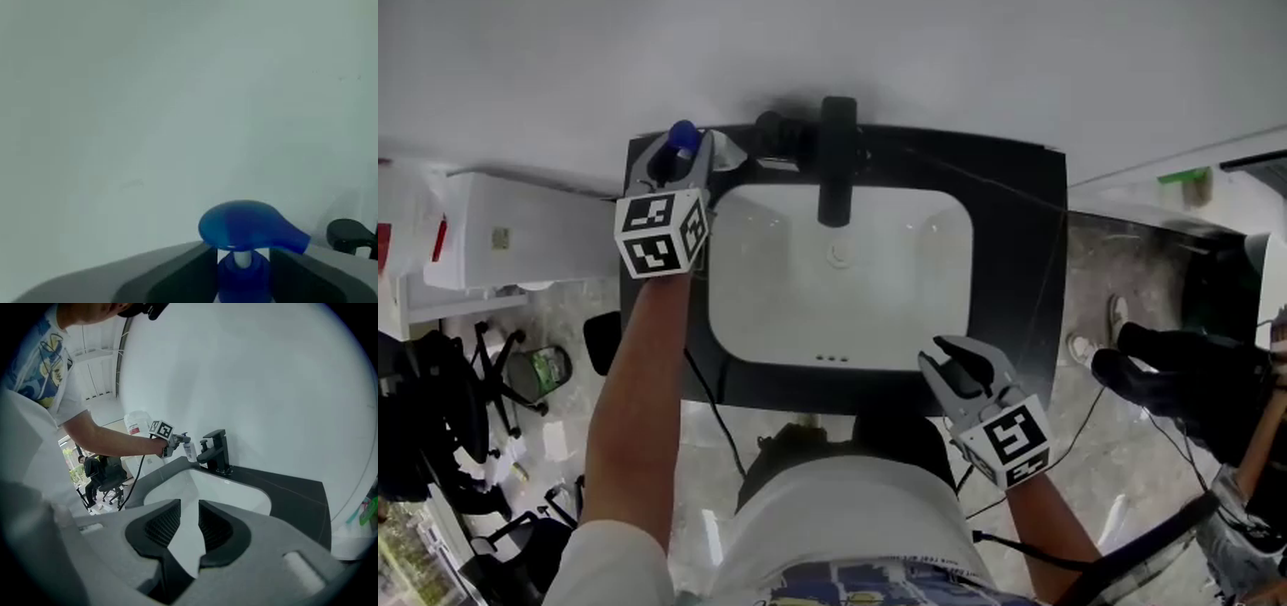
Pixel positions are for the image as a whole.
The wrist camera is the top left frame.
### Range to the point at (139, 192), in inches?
6 in

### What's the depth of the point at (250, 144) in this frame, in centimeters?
15 cm

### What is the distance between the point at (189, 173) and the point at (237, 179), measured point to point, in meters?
0.04 m

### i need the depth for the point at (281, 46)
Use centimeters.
13 cm

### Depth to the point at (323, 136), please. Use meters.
0.15 m

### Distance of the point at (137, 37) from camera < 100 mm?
no

